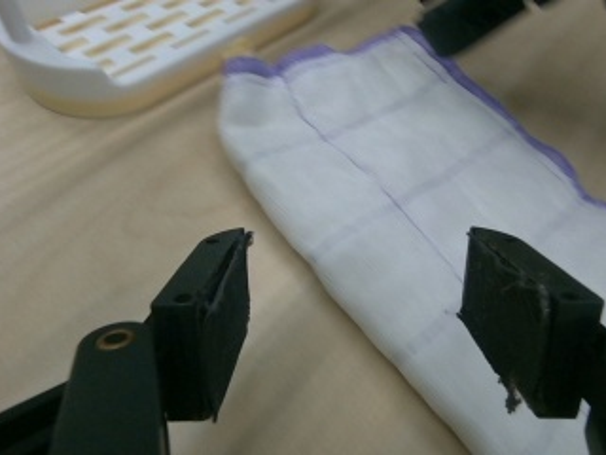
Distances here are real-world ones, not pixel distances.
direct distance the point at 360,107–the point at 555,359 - 157 mm
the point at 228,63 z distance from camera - 197 mm
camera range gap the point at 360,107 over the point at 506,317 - 121 mm
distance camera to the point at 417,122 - 202 mm
